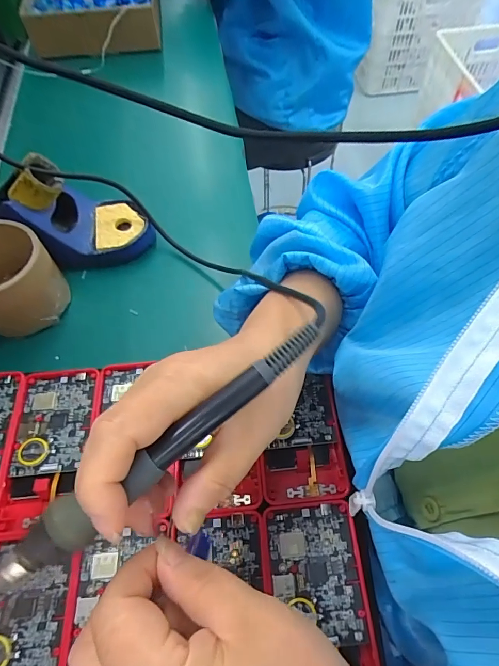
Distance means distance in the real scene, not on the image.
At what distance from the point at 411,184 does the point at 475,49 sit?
1682 mm

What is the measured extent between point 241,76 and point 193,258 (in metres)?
0.643

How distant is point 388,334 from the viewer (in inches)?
9.16

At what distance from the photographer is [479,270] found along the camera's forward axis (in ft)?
0.655

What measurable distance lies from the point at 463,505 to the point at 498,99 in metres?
0.211

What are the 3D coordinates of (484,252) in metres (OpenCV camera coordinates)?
(0.122, -0.040, 0.197)

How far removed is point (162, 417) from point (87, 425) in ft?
0.573

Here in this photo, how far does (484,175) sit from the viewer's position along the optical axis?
0.195 metres

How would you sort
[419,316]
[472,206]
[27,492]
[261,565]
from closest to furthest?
[472,206], [419,316], [261,565], [27,492]

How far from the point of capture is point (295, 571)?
0.785 ft

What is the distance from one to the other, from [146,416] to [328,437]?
0.175m

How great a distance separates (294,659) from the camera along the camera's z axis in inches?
5.00

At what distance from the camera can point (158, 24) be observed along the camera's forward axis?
0.632 meters

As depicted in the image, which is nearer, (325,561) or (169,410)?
(169,410)

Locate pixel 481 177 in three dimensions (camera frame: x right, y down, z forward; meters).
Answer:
(0.117, -0.077, 0.196)

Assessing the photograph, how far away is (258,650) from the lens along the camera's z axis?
12.6cm

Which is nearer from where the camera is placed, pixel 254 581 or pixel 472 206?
pixel 472 206

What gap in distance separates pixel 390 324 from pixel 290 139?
819 millimetres

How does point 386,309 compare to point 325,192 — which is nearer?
point 386,309

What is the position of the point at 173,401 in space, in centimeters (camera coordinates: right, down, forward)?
(-3.2, 3.0, 16.1)

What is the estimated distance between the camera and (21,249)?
0.379 metres

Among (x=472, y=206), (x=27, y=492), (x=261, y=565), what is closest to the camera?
(x=472, y=206)

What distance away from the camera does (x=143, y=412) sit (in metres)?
0.152
